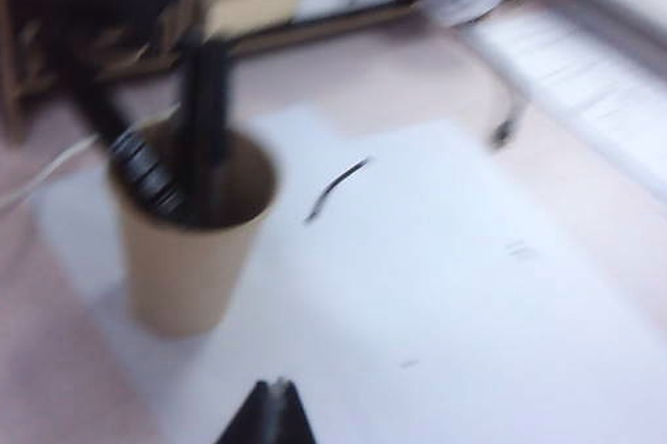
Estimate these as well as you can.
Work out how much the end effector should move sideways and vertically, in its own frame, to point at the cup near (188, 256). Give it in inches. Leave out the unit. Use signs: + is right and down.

[-2.1, 2.9]

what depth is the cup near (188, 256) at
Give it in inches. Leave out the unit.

9.8

